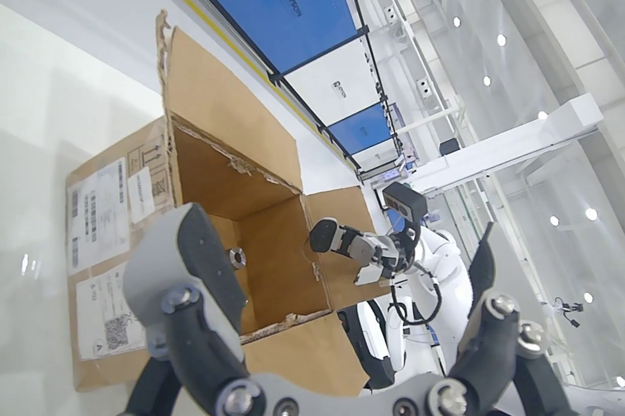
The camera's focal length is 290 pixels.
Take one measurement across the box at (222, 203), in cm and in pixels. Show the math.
Actual size ≈ 42.6 cm
Endpoints: (67, 201), (366, 206)
Apparent size = √((366 − 67)² + (206 − 201)²) = 299 px
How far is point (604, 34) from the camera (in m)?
3.855
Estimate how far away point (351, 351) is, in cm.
46.5
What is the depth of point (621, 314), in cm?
471.4
